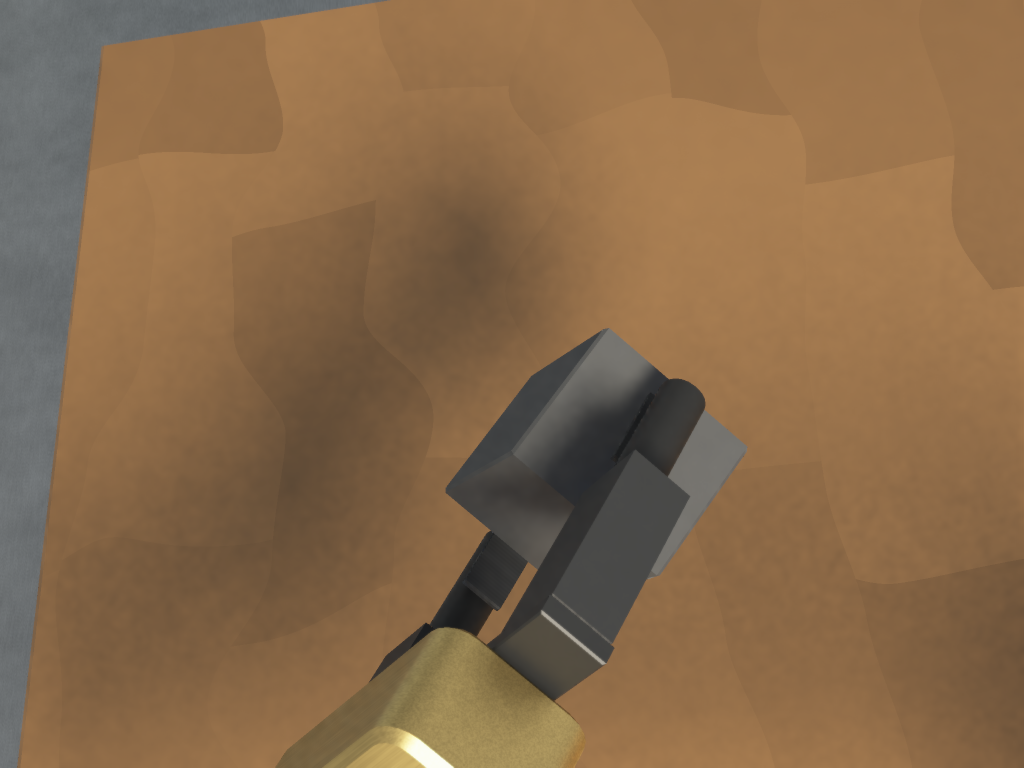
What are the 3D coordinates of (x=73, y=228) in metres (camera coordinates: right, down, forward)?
(-0.374, -0.132, 1.803)

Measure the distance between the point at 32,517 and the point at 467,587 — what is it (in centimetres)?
109.7

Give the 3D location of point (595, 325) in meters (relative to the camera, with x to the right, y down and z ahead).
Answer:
(0.031, -0.022, 0.798)

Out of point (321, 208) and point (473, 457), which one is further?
point (321, 208)

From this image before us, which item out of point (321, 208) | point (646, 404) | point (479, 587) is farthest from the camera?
point (321, 208)

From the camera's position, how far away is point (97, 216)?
0.880 meters

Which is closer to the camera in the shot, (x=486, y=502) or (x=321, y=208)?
(x=486, y=502)

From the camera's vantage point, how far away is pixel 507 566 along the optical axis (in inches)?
22.94

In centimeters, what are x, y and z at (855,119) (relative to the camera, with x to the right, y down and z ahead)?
(13.7, -10.5, 84.2)

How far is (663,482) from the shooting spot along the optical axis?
492mm

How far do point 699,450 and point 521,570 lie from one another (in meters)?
0.068

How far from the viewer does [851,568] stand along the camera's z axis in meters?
0.712

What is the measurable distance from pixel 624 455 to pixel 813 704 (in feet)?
0.667

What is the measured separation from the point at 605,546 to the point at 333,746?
75 mm

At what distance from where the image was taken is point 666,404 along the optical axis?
525mm

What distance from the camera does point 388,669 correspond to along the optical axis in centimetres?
47.7

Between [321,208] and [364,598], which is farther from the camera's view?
[321,208]

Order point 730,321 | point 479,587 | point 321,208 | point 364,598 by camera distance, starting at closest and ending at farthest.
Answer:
1. point 479,587
2. point 364,598
3. point 730,321
4. point 321,208

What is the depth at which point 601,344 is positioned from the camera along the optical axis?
0.545 meters

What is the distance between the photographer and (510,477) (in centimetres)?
54.4

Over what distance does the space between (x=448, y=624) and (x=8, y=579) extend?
1.079 meters

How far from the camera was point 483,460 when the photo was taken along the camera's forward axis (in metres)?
0.560

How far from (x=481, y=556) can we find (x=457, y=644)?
121 mm
